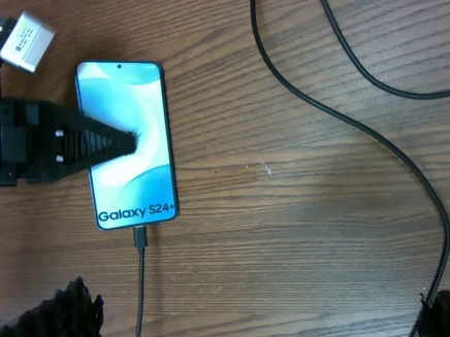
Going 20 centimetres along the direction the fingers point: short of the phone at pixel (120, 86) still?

Yep.

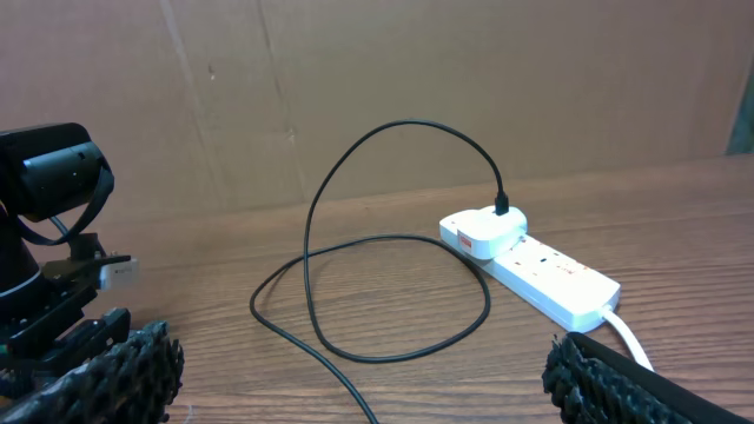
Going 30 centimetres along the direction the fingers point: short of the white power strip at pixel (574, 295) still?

Nope.

